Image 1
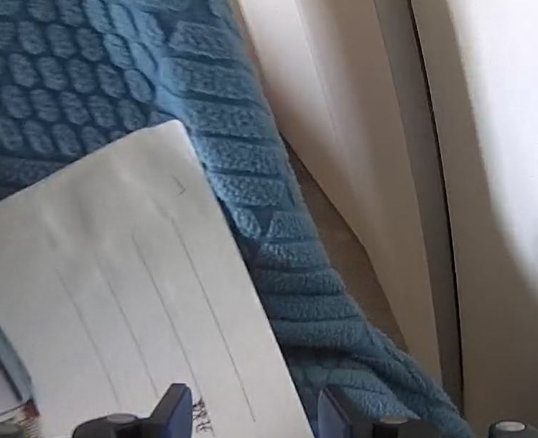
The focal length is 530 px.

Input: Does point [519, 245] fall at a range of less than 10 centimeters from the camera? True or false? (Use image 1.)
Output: False.
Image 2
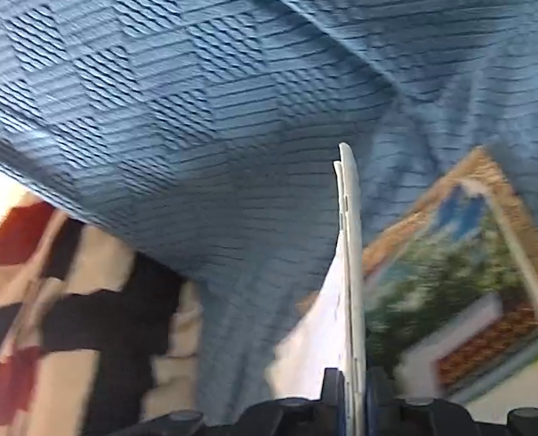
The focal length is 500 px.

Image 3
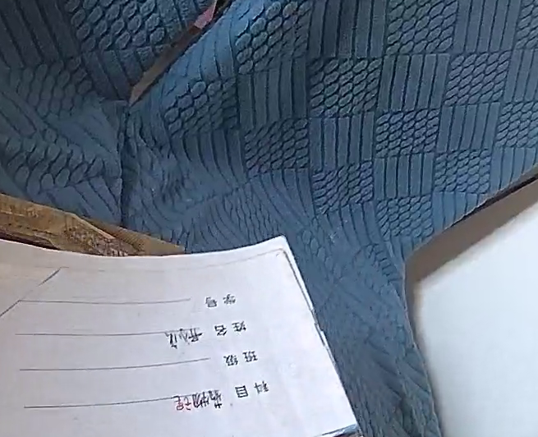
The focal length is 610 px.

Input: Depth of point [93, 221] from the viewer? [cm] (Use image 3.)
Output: 36.4
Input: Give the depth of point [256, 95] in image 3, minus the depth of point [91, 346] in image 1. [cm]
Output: 26.1
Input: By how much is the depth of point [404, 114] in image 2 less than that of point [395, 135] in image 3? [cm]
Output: 13.2
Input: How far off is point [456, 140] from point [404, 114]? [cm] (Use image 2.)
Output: 7.2
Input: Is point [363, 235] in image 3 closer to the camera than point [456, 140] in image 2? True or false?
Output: False.
